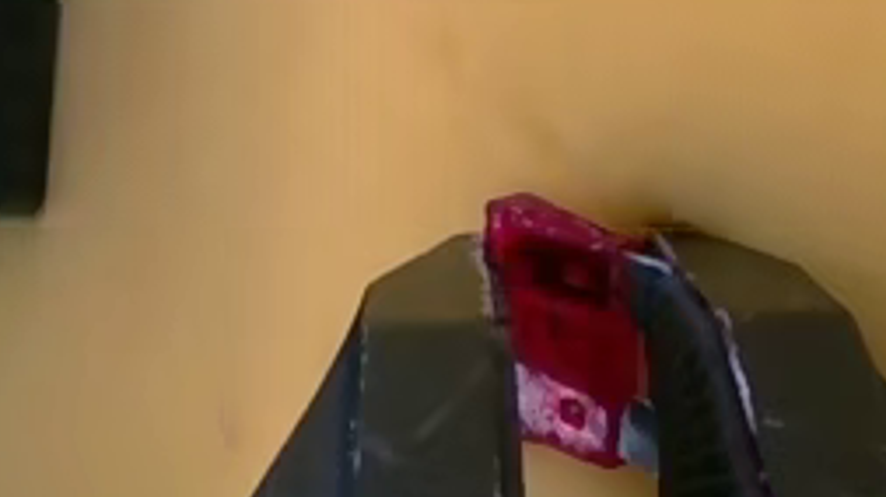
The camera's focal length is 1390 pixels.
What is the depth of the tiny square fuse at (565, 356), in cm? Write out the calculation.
Real size ≈ 1.8 cm
Endpoints: (560, 206), (569, 451)
Apparent size = √((569 − 560)² + (451 − 206)²) = 245 px
Distance = focal length × real size / apparent size = 1390 × 1.8 / 245 = 10.2 cm
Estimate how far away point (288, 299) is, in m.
0.12
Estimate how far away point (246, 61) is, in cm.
12.1
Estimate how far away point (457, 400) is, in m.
0.07
